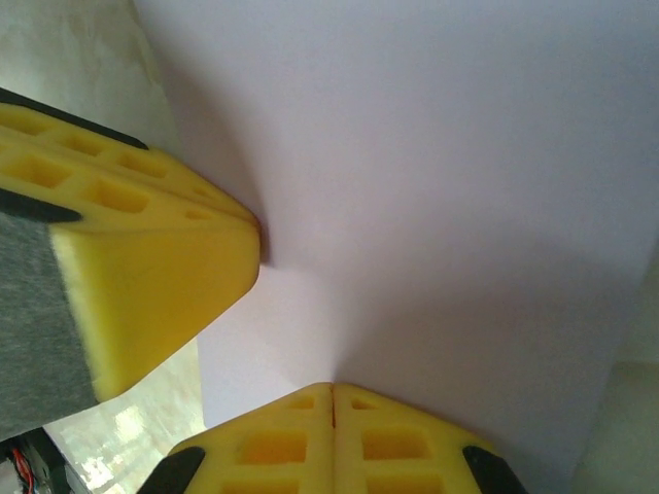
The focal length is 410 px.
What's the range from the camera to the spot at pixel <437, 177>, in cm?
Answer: 6.3 centimeters
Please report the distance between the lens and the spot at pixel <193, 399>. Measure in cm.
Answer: 13.9 centimeters
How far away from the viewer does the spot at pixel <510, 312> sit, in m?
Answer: 0.062 meters
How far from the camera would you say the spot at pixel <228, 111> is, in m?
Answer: 0.089 meters
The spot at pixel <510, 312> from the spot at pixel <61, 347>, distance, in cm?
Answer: 7.1 centimeters
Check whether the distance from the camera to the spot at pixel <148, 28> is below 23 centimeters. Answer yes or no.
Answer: yes
